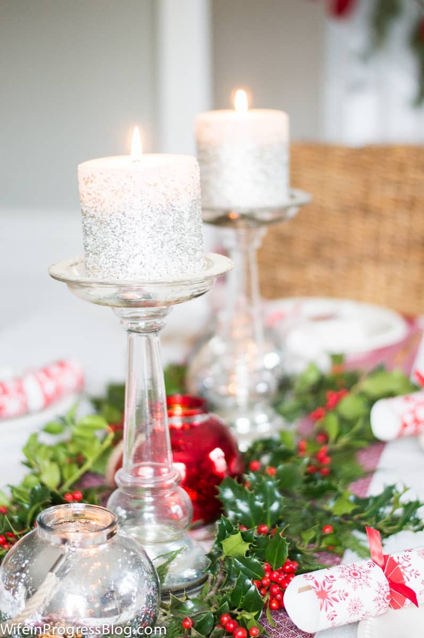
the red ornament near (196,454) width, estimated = 98 mm
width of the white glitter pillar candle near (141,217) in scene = 79 mm
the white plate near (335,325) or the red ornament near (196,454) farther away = The white plate
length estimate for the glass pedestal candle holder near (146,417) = 217 mm
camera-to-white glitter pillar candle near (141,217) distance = 745 mm
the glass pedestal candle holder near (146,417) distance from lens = 799 mm
